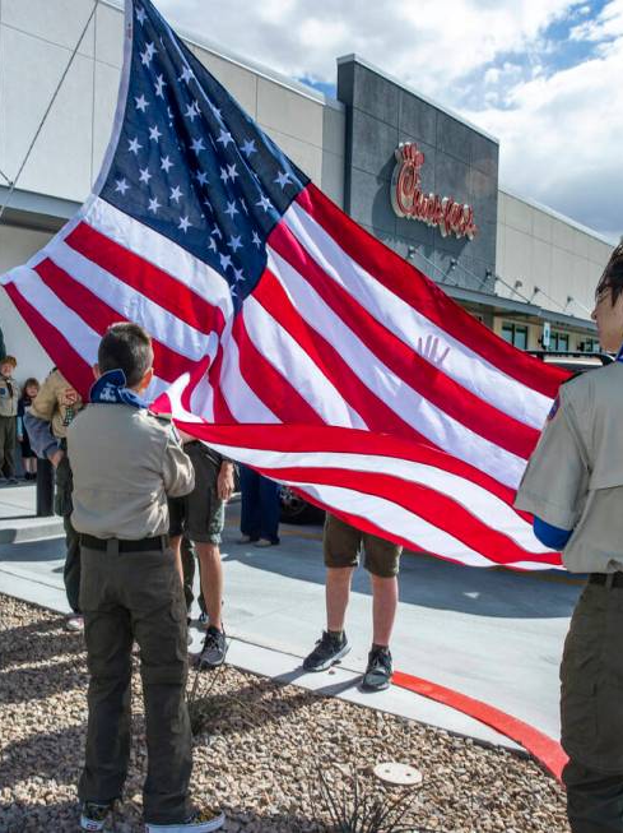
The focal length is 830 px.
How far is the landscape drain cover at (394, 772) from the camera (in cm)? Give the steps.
Edges: (372, 770), (423, 778)
Actual span ≈ 20.8 cm
Span in the image = sqrt((423 - 372)^2 + (778 - 770)^2) = 52 px
Distance from the camera = focal length * actual span / span in the image = 830 * 20.8 / 52 = 332.0 cm
